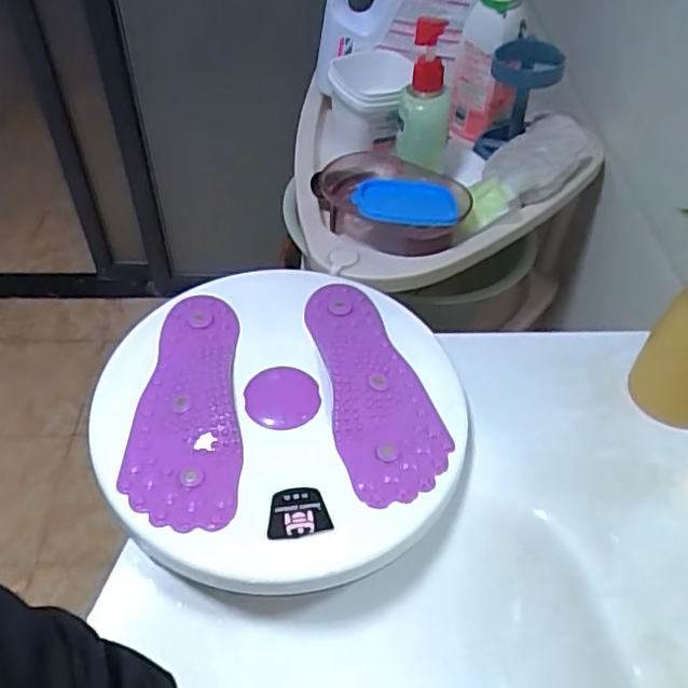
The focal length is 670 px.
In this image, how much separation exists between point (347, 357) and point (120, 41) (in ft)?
3.815

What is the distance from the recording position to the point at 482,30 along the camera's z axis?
0.746 metres

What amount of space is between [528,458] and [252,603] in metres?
0.222

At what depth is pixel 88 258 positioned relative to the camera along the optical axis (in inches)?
75.96

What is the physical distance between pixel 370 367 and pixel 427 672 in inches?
8.46

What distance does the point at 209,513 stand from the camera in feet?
1.352

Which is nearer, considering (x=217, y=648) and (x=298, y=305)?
(x=217, y=648)

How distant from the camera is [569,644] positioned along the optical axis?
1.416 feet

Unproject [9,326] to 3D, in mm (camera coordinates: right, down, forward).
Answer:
(-884, -47, 1758)

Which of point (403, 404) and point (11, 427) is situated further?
point (11, 427)

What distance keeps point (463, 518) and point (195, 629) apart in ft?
0.641

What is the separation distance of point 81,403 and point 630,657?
1403 millimetres

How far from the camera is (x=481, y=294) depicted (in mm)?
748

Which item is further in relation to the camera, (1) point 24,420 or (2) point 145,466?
(1) point 24,420

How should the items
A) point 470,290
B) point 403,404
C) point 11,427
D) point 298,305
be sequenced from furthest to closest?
point 11,427
point 470,290
point 298,305
point 403,404

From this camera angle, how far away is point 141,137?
1.590 m

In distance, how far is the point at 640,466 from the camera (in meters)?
0.481

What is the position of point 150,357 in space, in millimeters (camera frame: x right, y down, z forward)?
(-153, 11, 527)

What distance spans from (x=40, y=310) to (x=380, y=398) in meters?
1.571

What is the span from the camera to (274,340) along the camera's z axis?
512 millimetres

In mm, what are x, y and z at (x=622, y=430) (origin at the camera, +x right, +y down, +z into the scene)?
(211, 66, 503)

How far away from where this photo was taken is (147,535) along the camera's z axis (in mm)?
406

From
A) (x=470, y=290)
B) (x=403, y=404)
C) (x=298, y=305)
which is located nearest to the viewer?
(x=403, y=404)
